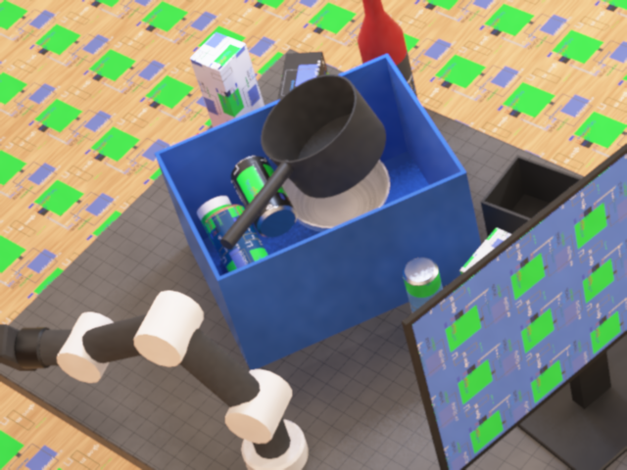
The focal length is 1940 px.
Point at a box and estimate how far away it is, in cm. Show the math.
Position in the image: (226, 79)
Endpoints: (198, 85), (251, 67)
Size in the image = √((251 − 198)² + (85 − 67)²) = 56 px
True size ≈ 9.3 cm
Depth = focal length × true size / size in the image = 1940 × 9.3 / 56 = 322.2 cm
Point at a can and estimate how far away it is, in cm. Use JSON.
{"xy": [249, 187], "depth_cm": 297.6}
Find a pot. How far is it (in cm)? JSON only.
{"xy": [310, 132], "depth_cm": 307.3}
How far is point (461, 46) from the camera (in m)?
4.563
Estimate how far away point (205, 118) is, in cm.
457.3
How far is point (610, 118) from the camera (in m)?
4.316
